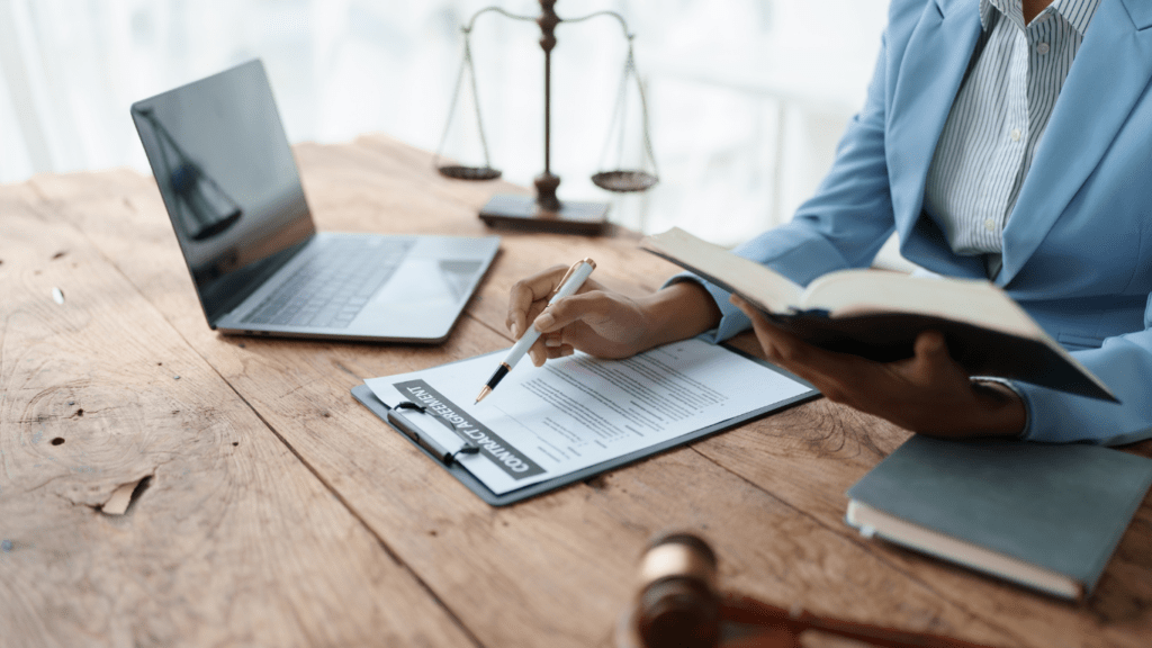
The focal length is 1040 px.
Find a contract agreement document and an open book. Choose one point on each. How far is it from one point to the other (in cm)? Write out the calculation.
Contract agreement document: pixel (583, 408), depth ≈ 71.5 cm
Open book: pixel (893, 314), depth ≈ 55.6 cm
Difference across the image ≈ 17.5 cm
Depth difference = 71.5 - 55.6 = 15.9 cm
Total distance = √(difference across the image² + depth difference²) = √(17.5² + 15.9²) = 23.6 cm
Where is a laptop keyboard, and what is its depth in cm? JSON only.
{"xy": [332, 284], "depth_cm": 90.7}
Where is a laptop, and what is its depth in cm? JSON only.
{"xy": [280, 233], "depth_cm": 95.4}
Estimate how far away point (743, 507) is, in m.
0.622
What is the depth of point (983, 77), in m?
0.868
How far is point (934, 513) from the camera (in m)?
0.579
